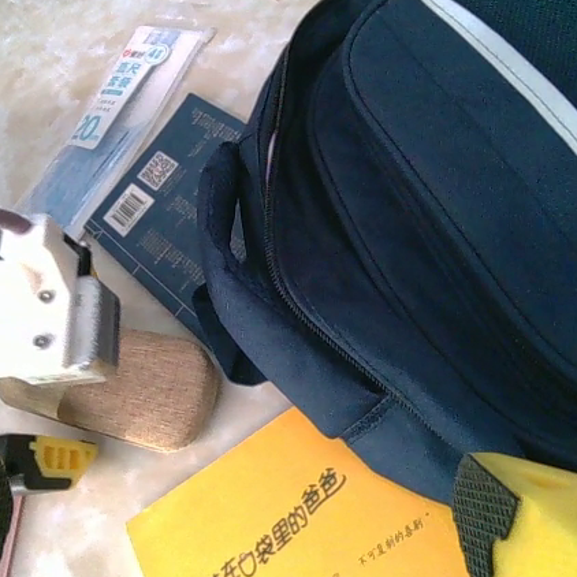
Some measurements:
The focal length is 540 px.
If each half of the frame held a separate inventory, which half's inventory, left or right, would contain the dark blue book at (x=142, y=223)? left
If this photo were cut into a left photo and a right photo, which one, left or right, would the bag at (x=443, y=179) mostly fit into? right
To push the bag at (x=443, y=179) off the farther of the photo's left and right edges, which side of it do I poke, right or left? right
